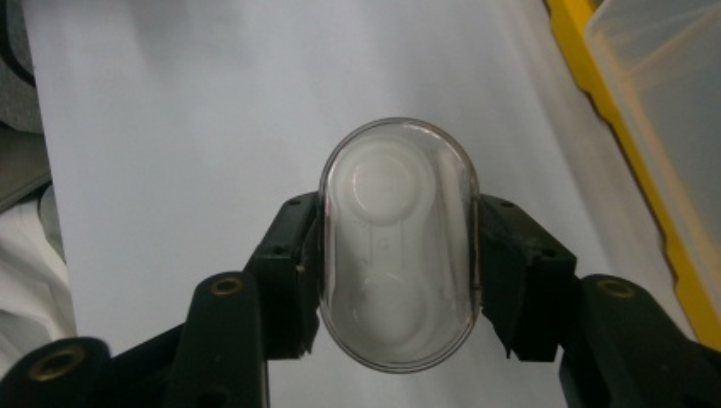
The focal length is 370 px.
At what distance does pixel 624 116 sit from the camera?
0.224 metres

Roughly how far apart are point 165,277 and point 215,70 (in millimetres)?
145

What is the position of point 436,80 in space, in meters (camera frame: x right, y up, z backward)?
(0.053, 0.085, -0.255)

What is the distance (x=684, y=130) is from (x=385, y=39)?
0.186 m

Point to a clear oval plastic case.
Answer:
(398, 247)

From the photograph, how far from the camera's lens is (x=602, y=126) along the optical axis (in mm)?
246

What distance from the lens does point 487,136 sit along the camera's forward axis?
0.811 feet

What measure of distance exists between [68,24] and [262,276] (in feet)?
1.024

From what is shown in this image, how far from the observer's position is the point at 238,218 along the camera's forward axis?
0.241 m

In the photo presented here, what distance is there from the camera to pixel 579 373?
0.060 metres

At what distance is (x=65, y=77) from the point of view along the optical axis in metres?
0.260

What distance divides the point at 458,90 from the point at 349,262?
8.12 inches

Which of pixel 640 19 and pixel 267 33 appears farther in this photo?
pixel 267 33

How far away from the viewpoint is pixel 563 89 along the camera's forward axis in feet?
0.826

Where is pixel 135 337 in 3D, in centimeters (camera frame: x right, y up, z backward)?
(-14.0, -8.4, -22.9)

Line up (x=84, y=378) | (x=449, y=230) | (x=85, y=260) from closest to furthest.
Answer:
(x=84, y=378)
(x=449, y=230)
(x=85, y=260)

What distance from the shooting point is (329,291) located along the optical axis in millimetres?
84
